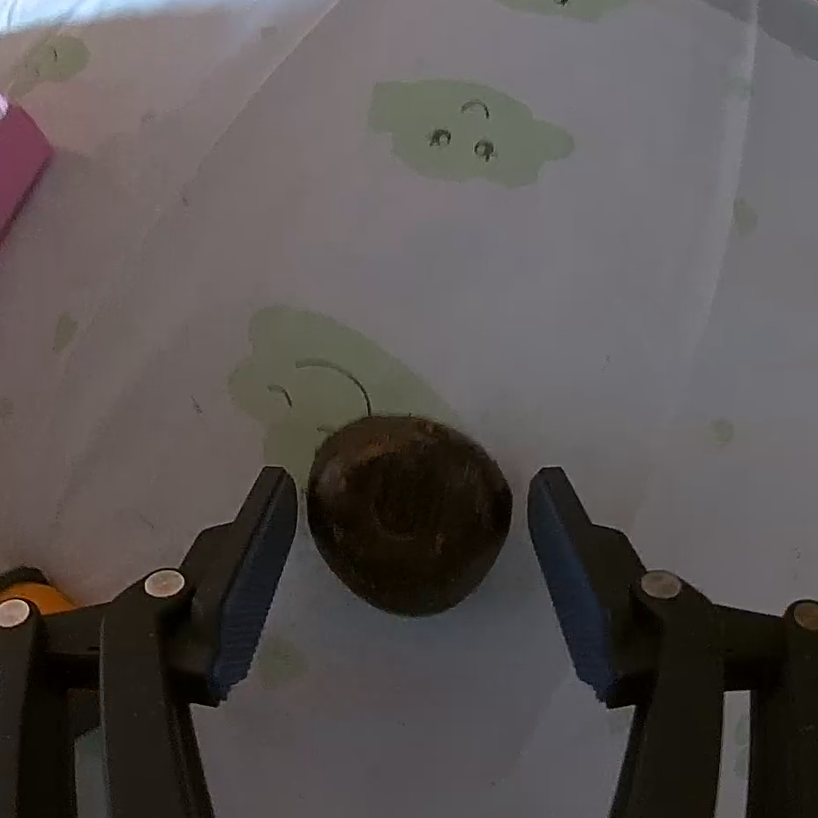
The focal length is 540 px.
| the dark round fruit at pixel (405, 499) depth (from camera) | 102 millimeters |
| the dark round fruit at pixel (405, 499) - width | 43 millimeters |
